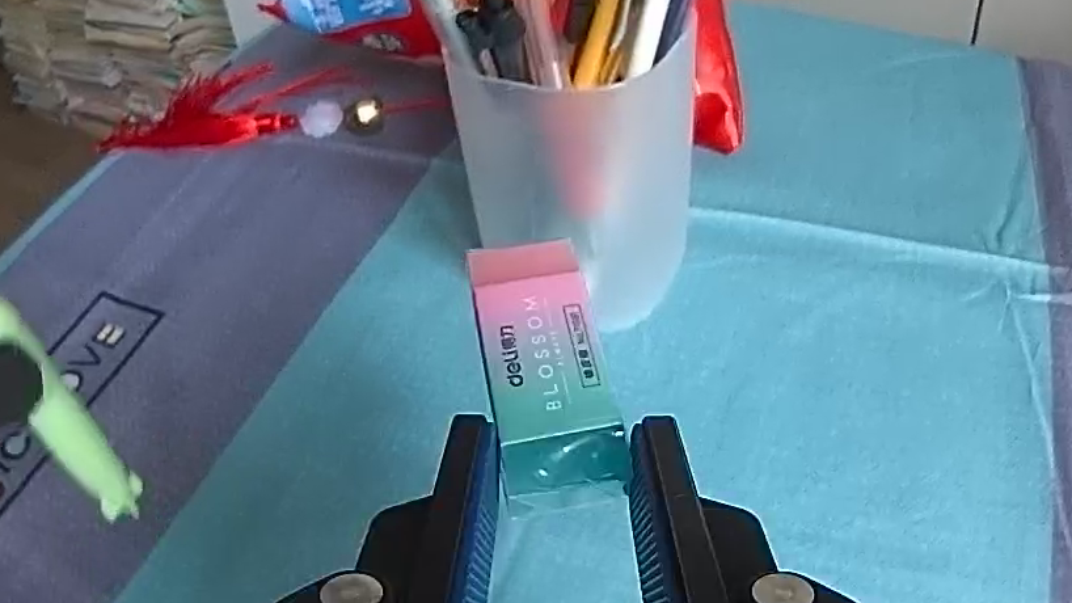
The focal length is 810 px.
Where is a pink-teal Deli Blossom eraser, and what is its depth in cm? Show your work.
Pixel: (551, 372)
Opposite edges: (486, 380), (602, 361)
Span in the image = sqrt((602 - 486)**2 + (380 - 361)**2) = 118 px
True span ~ 1.9 cm
Distance = focal length * true span / span in the image = 810 * 1.9 / 118 = 13.0 cm
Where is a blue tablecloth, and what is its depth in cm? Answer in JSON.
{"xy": [898, 386], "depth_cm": 23.8}
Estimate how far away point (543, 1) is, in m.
0.252
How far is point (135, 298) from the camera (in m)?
0.291
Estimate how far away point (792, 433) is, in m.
0.230
